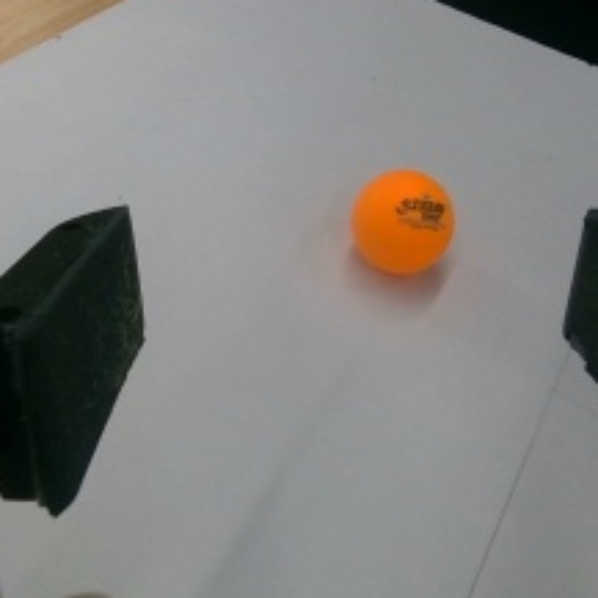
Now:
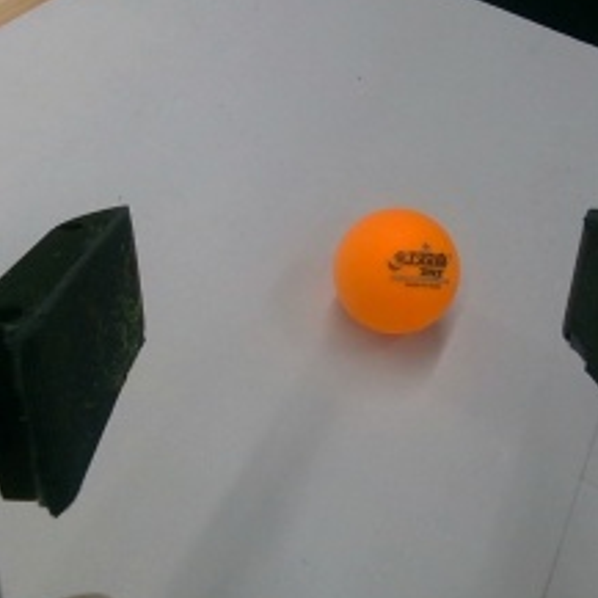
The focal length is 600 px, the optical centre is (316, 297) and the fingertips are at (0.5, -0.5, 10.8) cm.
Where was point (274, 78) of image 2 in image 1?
[299, 77]
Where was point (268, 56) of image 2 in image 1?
[294, 59]
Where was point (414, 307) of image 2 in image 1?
[417, 247]
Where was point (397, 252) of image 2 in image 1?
[403, 199]
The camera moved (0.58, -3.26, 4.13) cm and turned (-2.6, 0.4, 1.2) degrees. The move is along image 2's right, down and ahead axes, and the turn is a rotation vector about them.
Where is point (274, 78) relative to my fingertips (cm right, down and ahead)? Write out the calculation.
Same point in image 1: (299, 77)
Lens distortion: small
Without the rotation = (299, 77) rotated by (2.6, -0.4, -1.2) degrees = (289, 46)
Disparity in y = 46 - 78 = -32 px
Pixels from centre = 46 - 297 = -251 px
Depth = (focal length · move down - pixels from centre · move ahead) / disparity = (600 · (-3.26) - (-251) · 4.13) / (-32) = (-1956 - (-1036.63)) / (-32) = -919.37 / (-32) = 28.7 cm
Right of the camera = (x - centre x) · depth / focal length = (274 - 316) · 28.7 / 600 = -2.0 cm
Down from the camera = (y - centre y) · depth / focal length = (78 - 297) · 28.7 / 600 = -10.5 cm
From the fingertips = (right, down, depth) - fingertips = (-2.0, -10.5, 28.7) - (0.5, -0.5, 10.8) = (-2.5, -10.0, 17.9) cm
Between the fingers? no
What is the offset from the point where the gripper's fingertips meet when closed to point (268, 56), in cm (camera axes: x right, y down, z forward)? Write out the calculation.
Same point in image 1: (294, 59)
Lens distortion: small
Without the rotation = (294, 59) rotated by (2.6, -0.4, -1.2) degrees = (284, 27)
Disparity in y = 27 - 56 = -29 px
Pixels from centre = 27 - 297 = -270 px
Depth = (focal length · move down - pixels from centre · move ahead) / disparity = (600 · (-3.26) - (-270) · 4.13) / (-29) = (-1956 - (-1115.1)) / (-29) = -840.9 / (-29) = 29.0 cm
Right of the camera = (x - centre x) · depth / focal length = (268 - 316) · 29.0 / 600 = -2.3 cm
Down from the camera = (y - centre y) · depth / focal length = (56 - 297) · 29.0 / 600 = -11.6 cm
From the fingertips = (right, down, depth) - fingertips = (-2.3, -11.6, 29.0) - (0.5, -0.5, 10.8) = (-2.8, -11.1, 18.2) cm
Between the fingers? no
